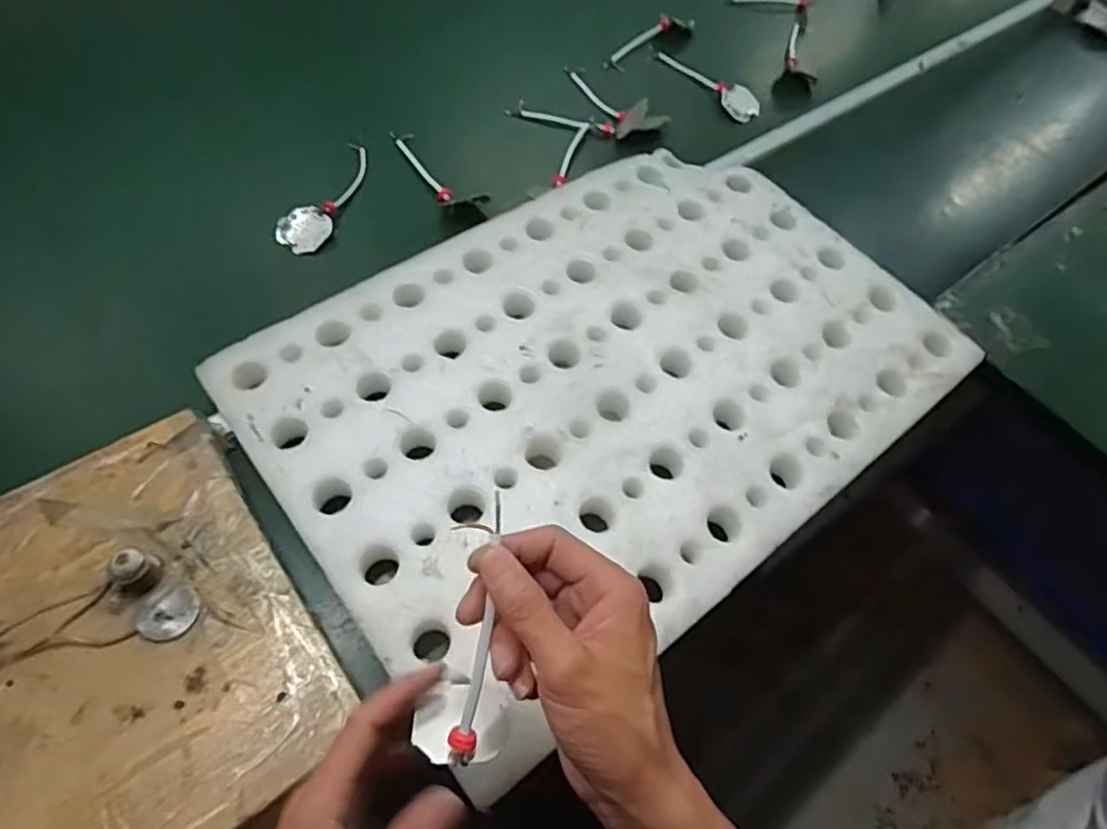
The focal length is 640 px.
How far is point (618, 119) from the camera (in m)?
0.749
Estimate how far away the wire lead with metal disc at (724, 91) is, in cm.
80.6
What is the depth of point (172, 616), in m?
0.414
